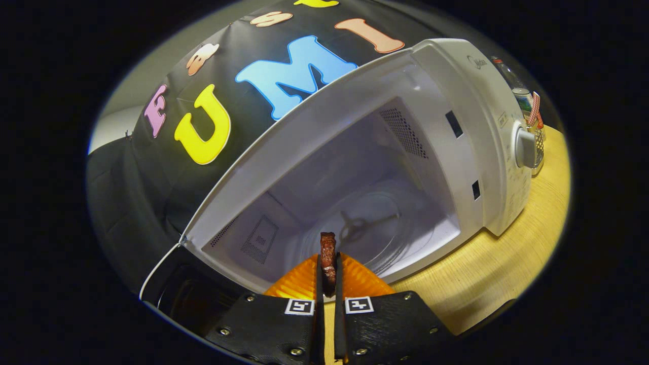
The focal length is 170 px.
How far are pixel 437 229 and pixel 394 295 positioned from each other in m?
0.139

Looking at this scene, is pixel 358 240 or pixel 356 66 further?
pixel 356 66

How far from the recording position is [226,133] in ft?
1.557

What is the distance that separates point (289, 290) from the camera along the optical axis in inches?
3.14

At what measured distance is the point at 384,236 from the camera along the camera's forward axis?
22.0 centimetres

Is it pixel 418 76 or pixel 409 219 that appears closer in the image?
pixel 418 76

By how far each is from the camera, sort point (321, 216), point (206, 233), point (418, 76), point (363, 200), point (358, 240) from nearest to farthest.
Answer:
1. point (418, 76)
2. point (206, 233)
3. point (358, 240)
4. point (363, 200)
5. point (321, 216)

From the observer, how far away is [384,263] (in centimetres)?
18.2

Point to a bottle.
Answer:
[514,84]

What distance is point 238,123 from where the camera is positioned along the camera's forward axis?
46.5 cm

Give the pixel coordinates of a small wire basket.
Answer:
[538, 144]

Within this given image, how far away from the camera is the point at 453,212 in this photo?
0.134 metres

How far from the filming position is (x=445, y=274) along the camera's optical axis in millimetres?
131

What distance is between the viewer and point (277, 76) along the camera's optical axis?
40.5cm

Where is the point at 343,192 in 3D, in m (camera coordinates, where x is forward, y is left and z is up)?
(0.348, -0.029, -0.009)

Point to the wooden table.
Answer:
[507, 268]

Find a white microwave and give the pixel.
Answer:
(456, 96)

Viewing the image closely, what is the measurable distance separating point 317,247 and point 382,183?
18.6 centimetres

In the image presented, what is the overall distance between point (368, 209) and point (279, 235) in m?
0.175

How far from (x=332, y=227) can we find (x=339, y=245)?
0.179 ft

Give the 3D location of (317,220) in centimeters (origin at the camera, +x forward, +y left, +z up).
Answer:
(36.3, 2.7, -8.0)

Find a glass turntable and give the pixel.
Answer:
[375, 228]
